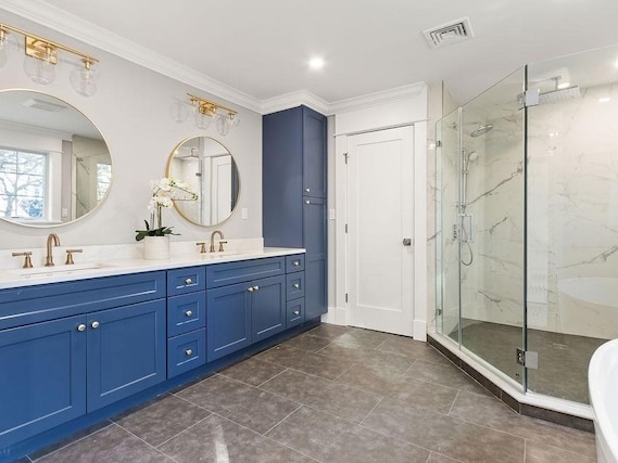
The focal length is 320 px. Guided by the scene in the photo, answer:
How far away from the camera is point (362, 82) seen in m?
3.13

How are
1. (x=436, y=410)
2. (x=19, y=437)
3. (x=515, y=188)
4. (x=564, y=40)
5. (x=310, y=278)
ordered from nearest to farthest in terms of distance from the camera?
(x=19, y=437)
(x=436, y=410)
(x=564, y=40)
(x=515, y=188)
(x=310, y=278)

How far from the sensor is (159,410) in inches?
79.6

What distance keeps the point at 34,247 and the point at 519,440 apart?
3002 mm

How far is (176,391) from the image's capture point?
225cm

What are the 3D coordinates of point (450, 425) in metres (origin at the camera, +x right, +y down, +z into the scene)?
(0.80, 1.10, 1.80)

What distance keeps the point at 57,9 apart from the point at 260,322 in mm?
2603

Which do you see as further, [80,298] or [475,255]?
[475,255]

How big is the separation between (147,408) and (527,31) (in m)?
3.60

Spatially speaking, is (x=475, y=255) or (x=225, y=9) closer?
(x=225, y=9)

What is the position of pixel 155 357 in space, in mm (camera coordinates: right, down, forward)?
(-980, 808, 2113)

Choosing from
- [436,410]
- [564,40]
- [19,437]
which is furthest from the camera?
[564,40]

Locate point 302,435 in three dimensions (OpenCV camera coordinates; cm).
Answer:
(-3, 110, 175)

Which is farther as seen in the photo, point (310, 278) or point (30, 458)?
point (310, 278)

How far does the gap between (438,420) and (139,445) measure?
1628 millimetres

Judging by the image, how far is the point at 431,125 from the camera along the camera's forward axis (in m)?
3.16

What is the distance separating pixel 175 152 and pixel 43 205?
1040 mm

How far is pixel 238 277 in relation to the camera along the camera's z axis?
2.69 metres

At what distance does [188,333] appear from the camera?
2304 millimetres

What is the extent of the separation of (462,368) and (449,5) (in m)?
2.55

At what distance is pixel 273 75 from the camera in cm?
299

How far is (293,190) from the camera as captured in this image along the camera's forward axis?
3.49 m

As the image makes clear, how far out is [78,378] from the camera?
5.82 feet
